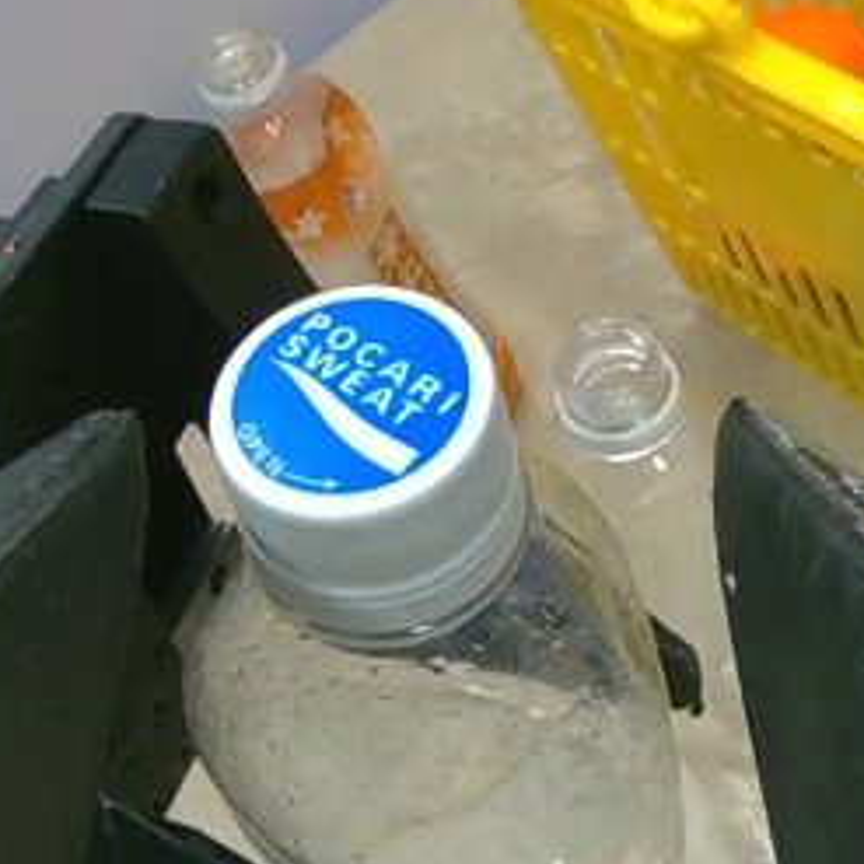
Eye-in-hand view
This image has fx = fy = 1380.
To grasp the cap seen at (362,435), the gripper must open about three centimetres.
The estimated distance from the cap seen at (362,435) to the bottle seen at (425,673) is three centimetres.
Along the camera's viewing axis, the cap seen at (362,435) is thirteen centimetres out.
